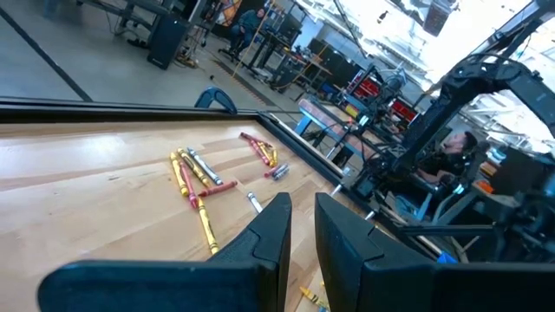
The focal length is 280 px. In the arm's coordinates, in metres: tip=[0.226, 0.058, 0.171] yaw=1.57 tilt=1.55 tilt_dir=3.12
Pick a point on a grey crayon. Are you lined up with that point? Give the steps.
Grey crayon: at (192, 152)
Spot straight below the gripper: below the image
Gap right in the image ≈ -0.074 m
Gap up in the image ≈ 0.338 m
Image right, in the arm's axes = (cos(yaw), sin(yaw)) = (cos(1.57), sin(1.57)) = (0.001, 1.000)
Image up, in the arm's axes = (-sin(yaw), cos(yaw)) = (-1.000, 0.001)
Move = gap right × image right + gap up × image up = -0.074 × (0.001, 1.000) + 0.338 × (-1.000, 0.001) = (-0.338, -0.074) m
New position = tip + move = (0.226, 0.058) + (-0.338, -0.074) = (-0.112, -0.016) m
Distance to move = √((-0.338)² + (-0.074)²) = 0.346 m
Lined up (within 0.02 m)? 0.346 ≥ 0.02, so no
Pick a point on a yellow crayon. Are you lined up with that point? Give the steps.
Yellow crayon: at (184, 189)
Spot straight below the gripper: below the image
Gap right in the image ≈ -0.051 m
Gap up in the image ≈ 0.241 m
Image right, in the arm's axes = (cos(yaw), sin(yaw)) = (cos(1.57), sin(1.57)) = (0.001, 1.000)
Image up, in the arm's axes = (-sin(yaw), cos(yaw)) = (-1.000, 0.001)
Move = gap right × image right + gap up × image up = -0.051 × (0.001, 1.000) + 0.241 × (-1.000, 0.001) = (-0.241, -0.051) m
New position = tip + move = (0.226, 0.058) + (-0.241, -0.051) = (-0.015, 0.007) m
Distance to move = √((-0.241)² + (-0.051)²) = 0.246 m
Lined up (within 0.02 m)? 0.246 ≥ 0.02, so no
